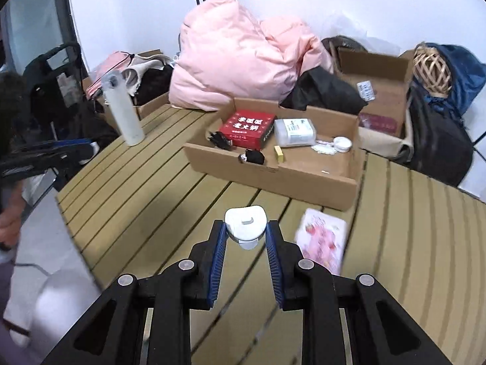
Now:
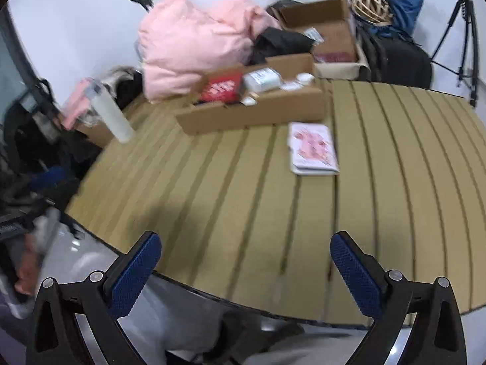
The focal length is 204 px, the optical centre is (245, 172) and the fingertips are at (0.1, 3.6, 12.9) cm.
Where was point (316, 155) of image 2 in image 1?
[320, 260]
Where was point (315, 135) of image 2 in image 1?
[329, 232]
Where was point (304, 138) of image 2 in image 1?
[315, 234]
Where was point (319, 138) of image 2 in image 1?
[332, 238]
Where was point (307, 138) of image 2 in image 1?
[318, 235]
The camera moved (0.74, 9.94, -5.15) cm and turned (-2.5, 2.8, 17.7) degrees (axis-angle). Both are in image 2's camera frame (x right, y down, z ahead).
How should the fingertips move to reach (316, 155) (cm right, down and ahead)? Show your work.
Same point in image 1: (320, 260)
Lens distortion: too large to triangulate
Estimated depth ≈ 30.5 cm
Right of the camera ≈ 11.1 cm
Down from the camera ≈ -2.8 cm
Offset = (right, down, depth) − fingertips = (11.1, -2.8, 30.5) − (0.1, 3.6, 12.9) = (11.0, -6.4, 17.6) cm
Between the fingers? no
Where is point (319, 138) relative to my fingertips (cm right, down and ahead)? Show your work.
Same point in image 1: (332, 238)
Lens distortion: too large to triangulate
Estimated depth ≈ 32.8 cm
Right of the camera ≈ 12.6 cm
Down from the camera ≈ -5.9 cm
Offset = (right, down, depth) − fingertips = (12.6, -5.9, 32.8) − (0.1, 3.6, 12.9) = (12.5, -9.5, 19.9) cm
Between the fingers? no
